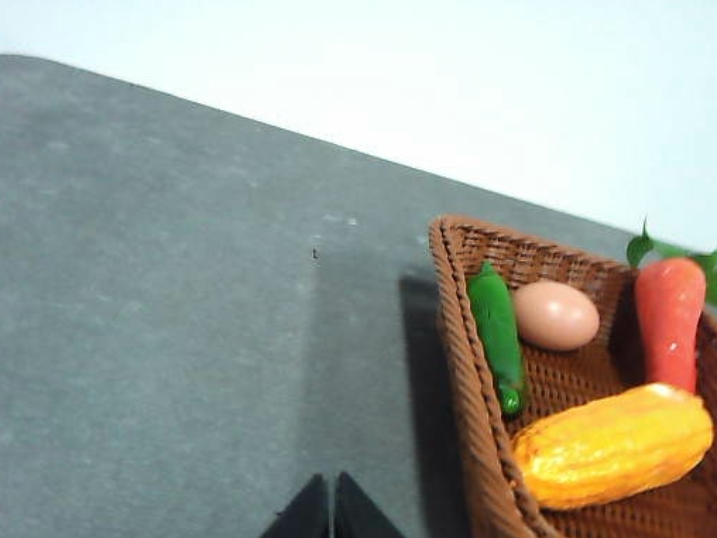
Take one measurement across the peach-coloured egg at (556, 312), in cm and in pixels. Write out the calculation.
Real size ≈ 4.5 cm
Edge pixels: (556, 281), (556, 350)
Size in pixels = 350 - 281 = 69 px
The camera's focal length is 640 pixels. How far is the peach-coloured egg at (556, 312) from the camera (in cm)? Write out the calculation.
Distance from the camera = focal length * real size / size in pixels = 640 * 4.5 / 69 = 41.7 cm
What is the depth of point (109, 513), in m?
0.248
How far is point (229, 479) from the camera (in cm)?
27.9
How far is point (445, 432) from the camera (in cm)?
34.9
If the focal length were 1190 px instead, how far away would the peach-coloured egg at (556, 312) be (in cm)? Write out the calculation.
Distance from the camera = focal length * real size / size in pixels = 1190 * 4.5 / 69 = 77.6 cm
